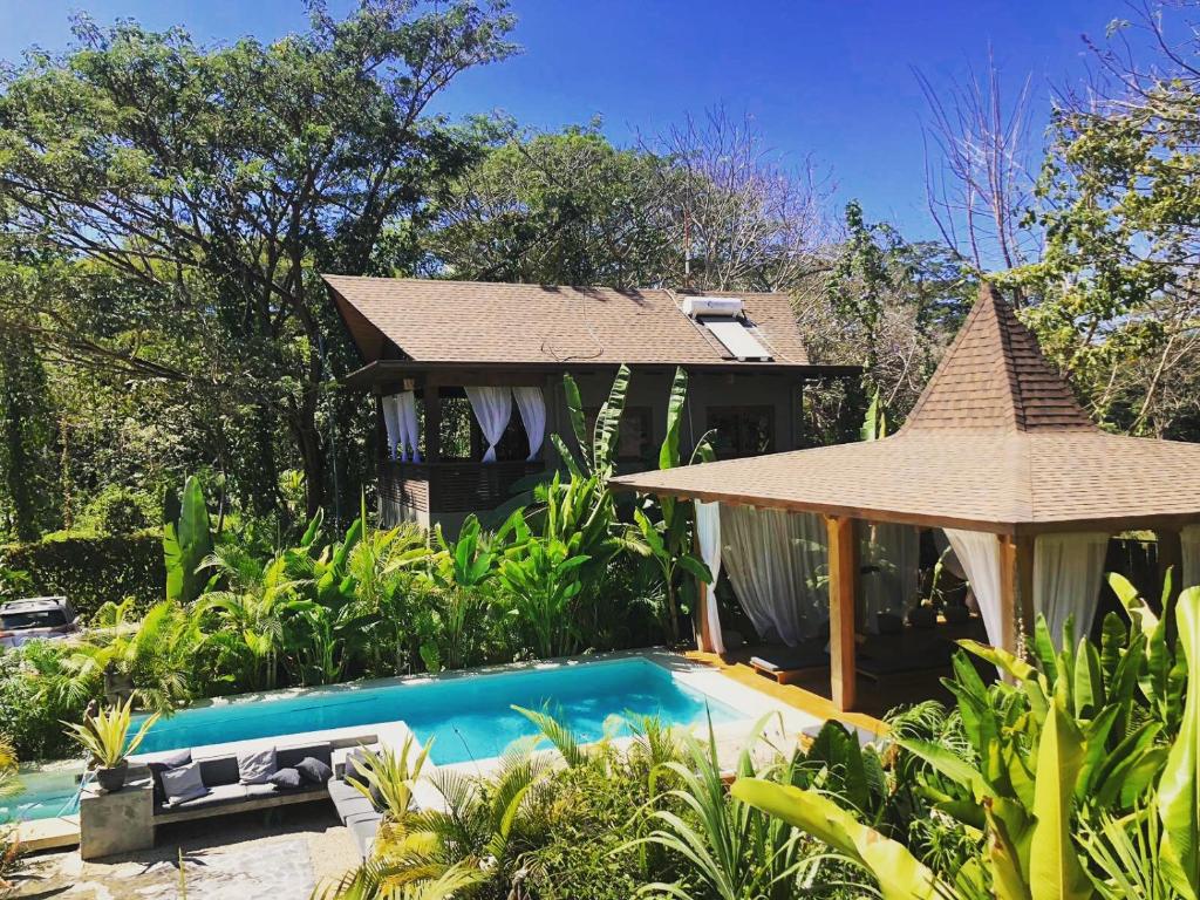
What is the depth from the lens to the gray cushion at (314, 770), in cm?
787.5
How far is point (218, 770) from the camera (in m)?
8.059
